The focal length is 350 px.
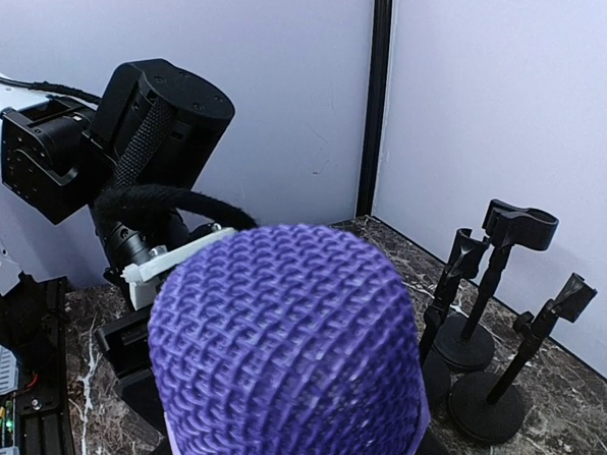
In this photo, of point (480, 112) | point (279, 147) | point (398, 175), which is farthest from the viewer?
point (398, 175)

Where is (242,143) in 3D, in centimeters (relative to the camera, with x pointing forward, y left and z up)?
(66.9, 11.9, 16.7)

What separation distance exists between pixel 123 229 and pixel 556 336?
668 millimetres

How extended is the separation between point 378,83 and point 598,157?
50.3 cm

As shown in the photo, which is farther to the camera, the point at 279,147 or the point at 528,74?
the point at 279,147

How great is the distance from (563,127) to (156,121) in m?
0.563

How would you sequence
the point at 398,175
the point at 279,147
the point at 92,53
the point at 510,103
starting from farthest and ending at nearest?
1. the point at 398,175
2. the point at 279,147
3. the point at 510,103
4. the point at 92,53

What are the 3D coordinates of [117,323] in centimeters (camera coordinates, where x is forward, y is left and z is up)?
(14.6, 8.8, -4.6)

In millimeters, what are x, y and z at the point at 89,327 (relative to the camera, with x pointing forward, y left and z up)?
(472, 343, -161)

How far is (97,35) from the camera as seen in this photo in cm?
43.6

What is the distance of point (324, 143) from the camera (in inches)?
30.33

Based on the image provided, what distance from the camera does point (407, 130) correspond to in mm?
727

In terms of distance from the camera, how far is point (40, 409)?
31.8 centimetres

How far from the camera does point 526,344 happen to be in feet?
1.040

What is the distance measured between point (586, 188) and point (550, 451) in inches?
15.12

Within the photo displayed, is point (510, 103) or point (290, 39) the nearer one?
point (510, 103)

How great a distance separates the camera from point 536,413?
1.188ft

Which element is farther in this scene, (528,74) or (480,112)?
(480,112)

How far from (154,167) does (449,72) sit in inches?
24.34

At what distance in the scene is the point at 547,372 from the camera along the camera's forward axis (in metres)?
0.423

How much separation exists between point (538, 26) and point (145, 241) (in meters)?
0.616

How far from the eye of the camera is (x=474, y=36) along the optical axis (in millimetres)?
519

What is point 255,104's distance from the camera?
644 millimetres
